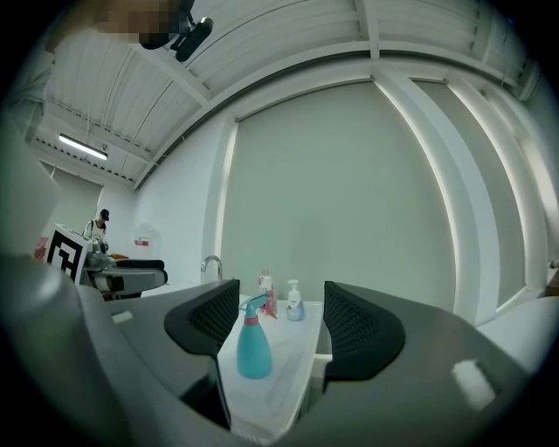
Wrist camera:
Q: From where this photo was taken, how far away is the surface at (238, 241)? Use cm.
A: 89.1 centimetres
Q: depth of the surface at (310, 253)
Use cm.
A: 68.2 centimetres
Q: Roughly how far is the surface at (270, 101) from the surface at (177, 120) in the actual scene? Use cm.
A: 143.7 centimetres
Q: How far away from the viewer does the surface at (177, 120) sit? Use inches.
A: 53.2 inches
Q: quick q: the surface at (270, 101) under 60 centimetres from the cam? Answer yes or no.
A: no
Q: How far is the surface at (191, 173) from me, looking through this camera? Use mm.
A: 1117 millimetres
